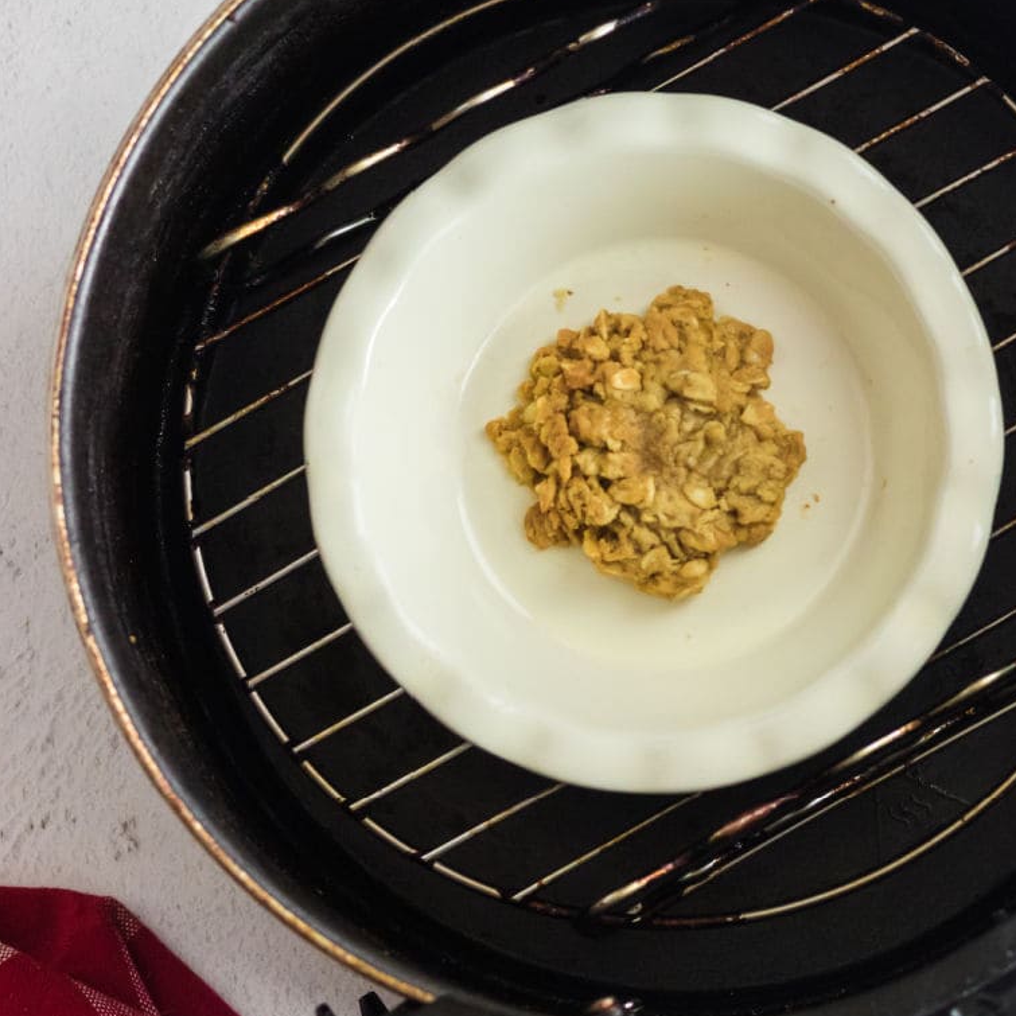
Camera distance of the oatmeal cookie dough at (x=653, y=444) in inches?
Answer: Roughly 15.8 inches from the viewpoint.
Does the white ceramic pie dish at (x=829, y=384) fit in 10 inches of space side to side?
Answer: Yes
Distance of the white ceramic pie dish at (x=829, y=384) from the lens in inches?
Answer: Roughly 16.7 inches from the viewpoint.
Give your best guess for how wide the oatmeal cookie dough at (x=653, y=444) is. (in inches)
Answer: Roughly 2.3 inches.
